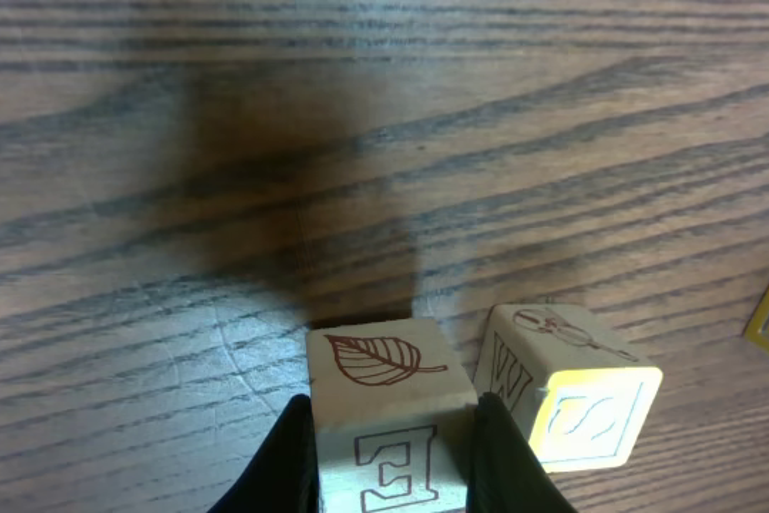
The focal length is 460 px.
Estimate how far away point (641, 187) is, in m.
0.121
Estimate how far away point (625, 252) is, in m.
0.128
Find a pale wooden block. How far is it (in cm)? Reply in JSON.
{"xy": [393, 398], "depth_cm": 8.3}
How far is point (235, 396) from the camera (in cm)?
11.9
